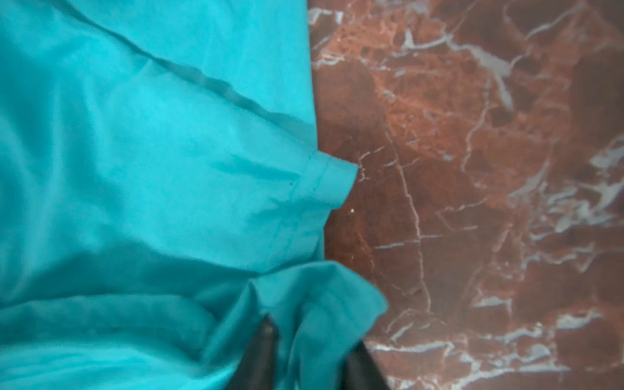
Q1. How much do the fingers need to go left or right to get in line with the teal t-shirt at pixel (151, 151)?
A) left 6.4 cm B) right 6.4 cm
A1. A

Q2. If the end effector travels 1 cm straight along where it's pointed, does it stop short of the teal t-shirt at pixel (151, 151)?
A) No B) Yes
A2. B

Q3. Give the up/down error between the gripper's forward axis and the teal t-shirt at pixel (151, 151), measured in the wrist camera view.
A) down 6.1 cm B) up 6.1 cm
A3. B

